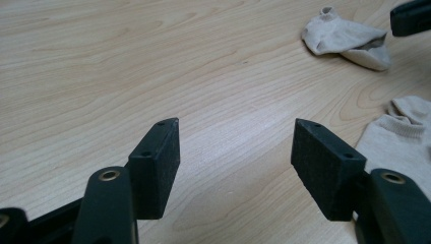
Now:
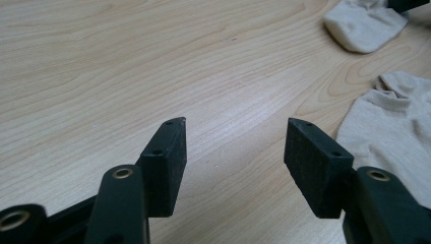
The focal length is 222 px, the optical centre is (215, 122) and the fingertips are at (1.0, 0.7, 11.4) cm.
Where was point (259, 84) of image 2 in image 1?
[271, 108]
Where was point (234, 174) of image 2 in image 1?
[247, 201]
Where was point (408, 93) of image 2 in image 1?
[421, 118]
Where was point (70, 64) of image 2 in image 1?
[88, 87]
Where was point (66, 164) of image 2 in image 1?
[83, 188]
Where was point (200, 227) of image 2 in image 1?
out of view
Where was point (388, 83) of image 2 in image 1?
[401, 108]
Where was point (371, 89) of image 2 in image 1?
[384, 114]
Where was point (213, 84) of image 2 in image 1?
[226, 108]
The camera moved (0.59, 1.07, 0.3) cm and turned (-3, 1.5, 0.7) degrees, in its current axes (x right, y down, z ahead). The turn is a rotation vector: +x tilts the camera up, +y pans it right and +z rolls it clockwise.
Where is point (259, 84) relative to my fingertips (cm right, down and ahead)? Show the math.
Match in image 1: (271, 108)
Lens distortion: small
Corrected for the turn = (271, 108) rotated by (3, -1.5, -0.7) degrees = (265, 96)
Shift in y = 96 - 84 = 12 px
Pixels from centre = 96 - 122 = -26 px
Depth = (focal length * move down - pixels from centre * move ahead) / shift = (222 * 1.07 - (-26) * 0.3) / 12 = (237.54 - (-7.8)) / 12 = 245.34 / 12 = 20.4 cm
Right of the camera = (x - centre x) * depth / focal length = (259 - 215) * 20.4 / 222 = 4.0 cm
Down from the camera = (y - centre y) * depth / focal length = (84 - 122) * 20.4 / 222 = -3.5 cm
Offset = (right, down, depth) - fingertips = (4.0, -3.5, 20.4) - (1.0, 0.7, 11.4) = (3.0, -4.2, 9.0) cm
Between the fingers? no
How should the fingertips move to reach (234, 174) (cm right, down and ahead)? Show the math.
Match in image 1: (247, 201)
Lens distortion: small
Corrected for the turn = (247, 201) rotated by (3, -1.5, -0.7) degrees = (241, 188)
Shift in y = 188 - 174 = 14 px
Pixels from centre = 188 - 122 = 66 px
Depth = (focal length * move down - pixels from centre * move ahead) / shift = (222 * 1.07 - 66 * 0.3) / 14 = (237.54 - 19.8) / 14 = 217.74 / 14 = 15.6 cm
Right of the camera = (x - centre x) * depth / focal length = (234 - 215) * 15.6 / 222 = 1.3 cm
Down from the camera = (y - centre y) * depth / focal length = (174 - 122) * 15.6 / 222 = 3.7 cm
Offset = (right, down, depth) - fingertips = (1.3, 3.7, 15.6) - (1.0, 0.7, 11.4) = (0.3, 3.0, 4.2) cm
Between the fingers? no
